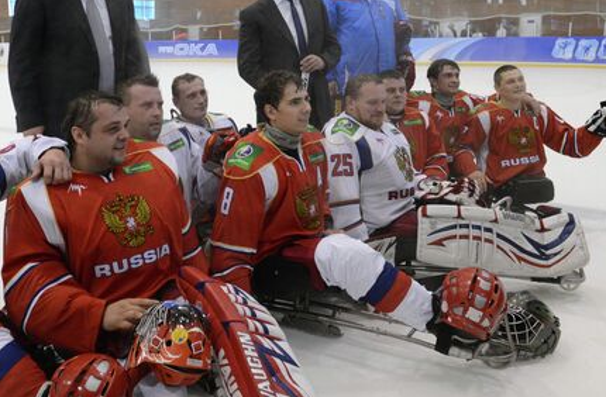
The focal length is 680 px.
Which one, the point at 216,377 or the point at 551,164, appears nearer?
the point at 216,377

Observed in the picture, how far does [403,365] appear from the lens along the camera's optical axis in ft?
8.36

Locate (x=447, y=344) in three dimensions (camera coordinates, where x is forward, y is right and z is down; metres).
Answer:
(2.32, 0.47, 0.48)

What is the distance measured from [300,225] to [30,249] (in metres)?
1.03

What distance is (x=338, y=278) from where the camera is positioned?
7.64 ft

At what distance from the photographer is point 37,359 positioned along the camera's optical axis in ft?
6.51

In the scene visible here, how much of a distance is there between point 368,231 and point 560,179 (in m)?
3.04

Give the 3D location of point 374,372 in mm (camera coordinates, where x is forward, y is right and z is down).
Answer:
(2503, 251, 621)

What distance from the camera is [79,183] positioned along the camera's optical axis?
2008 millimetres

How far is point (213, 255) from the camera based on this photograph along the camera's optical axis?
96.3 inches

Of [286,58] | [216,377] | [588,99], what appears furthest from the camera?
[588,99]

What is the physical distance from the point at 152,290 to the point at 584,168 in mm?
4901

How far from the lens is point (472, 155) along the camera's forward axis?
401 cm

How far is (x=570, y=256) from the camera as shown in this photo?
3.08 metres

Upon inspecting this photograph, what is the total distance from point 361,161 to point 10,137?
555 cm

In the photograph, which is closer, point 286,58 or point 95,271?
point 95,271

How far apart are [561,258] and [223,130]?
1.59 meters

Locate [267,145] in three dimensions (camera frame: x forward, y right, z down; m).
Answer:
(2.55, -0.14, -0.20)

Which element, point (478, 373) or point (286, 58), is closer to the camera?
point (478, 373)

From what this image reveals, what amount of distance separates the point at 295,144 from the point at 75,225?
94 centimetres

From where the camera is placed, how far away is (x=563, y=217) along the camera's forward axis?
121 inches

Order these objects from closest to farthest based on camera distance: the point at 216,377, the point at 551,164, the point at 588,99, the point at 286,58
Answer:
the point at 216,377
the point at 286,58
the point at 551,164
the point at 588,99

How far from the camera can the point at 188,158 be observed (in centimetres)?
301
